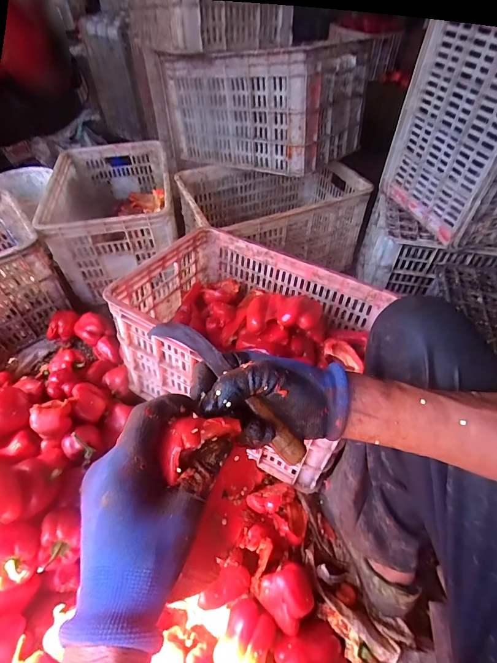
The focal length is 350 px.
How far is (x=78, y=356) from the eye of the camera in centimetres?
89.6

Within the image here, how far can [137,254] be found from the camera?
1.014 meters

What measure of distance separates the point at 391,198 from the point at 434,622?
0.891 metres

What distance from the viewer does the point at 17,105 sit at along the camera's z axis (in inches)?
46.31

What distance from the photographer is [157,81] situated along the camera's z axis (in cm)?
149.2

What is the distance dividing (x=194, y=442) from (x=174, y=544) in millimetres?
65

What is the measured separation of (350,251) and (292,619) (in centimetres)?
99.7

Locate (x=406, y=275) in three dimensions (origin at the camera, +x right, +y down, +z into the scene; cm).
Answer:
(41.6, -14.8, 91.2)

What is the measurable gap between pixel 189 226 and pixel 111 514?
40.04 inches

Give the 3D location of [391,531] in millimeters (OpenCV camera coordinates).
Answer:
(214, 298, 518)

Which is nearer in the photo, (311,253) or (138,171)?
(311,253)

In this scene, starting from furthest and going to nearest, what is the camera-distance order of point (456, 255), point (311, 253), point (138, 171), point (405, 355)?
point (138, 171) → point (311, 253) → point (456, 255) → point (405, 355)

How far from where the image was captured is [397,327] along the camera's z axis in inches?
15.73

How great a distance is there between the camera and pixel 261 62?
2.776 ft

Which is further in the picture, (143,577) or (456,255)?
(456,255)

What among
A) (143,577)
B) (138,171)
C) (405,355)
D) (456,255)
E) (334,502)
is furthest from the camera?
(138,171)

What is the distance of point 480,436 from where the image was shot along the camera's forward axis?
11.99 inches

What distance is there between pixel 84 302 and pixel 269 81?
0.768 meters

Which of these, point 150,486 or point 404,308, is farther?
point 404,308

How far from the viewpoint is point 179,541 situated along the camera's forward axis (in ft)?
0.752

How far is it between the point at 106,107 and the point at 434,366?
2337 millimetres

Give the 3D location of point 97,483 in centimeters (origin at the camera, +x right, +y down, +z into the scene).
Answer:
(-10.0, 10.1, 23.0)

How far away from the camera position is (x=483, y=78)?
25.52 inches
